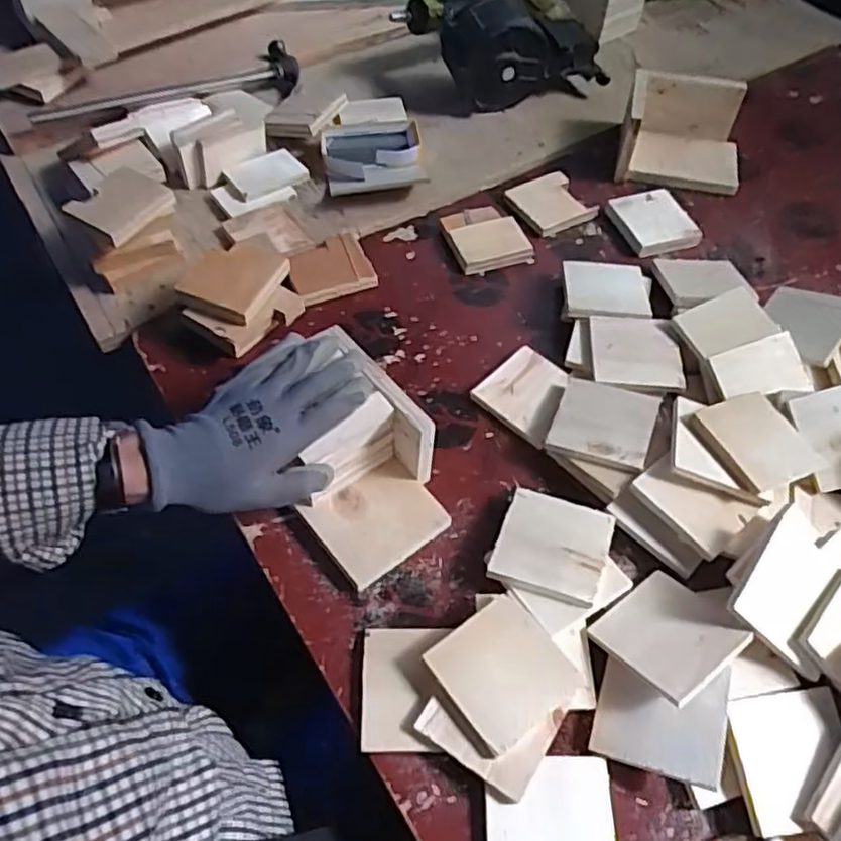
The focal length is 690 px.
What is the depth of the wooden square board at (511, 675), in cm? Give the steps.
Edges: (465, 621), (543, 721)
Physical size across the view ~ 9.6 cm
Size in the image = sqrt((543 - 465)**2 + (721 - 621)**2) = 127 px
Distance from the camera = focal length * physical size / size in the image = 690 * 9.6 / 127 = 52.2 cm
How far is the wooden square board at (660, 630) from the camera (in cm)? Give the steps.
Edges: (637, 674), (728, 589)
Physical size across the view ~ 9.8 cm
Size in the image = sqrt((728 - 637)**2 + (674 - 589)**2) = 125 px
Distance from the camera = focal length * physical size / size in the image = 690 * 9.8 / 125 = 54.1 cm
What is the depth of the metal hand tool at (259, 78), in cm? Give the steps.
Edges: (33, 110), (299, 80)
Physical size across the view ~ 35.2 cm
Size in the image = sqrt((299 - 33)**2 + (110 - 80)**2) = 268 px
Distance from the camera = focal length * physical size / size in the image = 690 * 35.2 / 268 = 90.6 cm
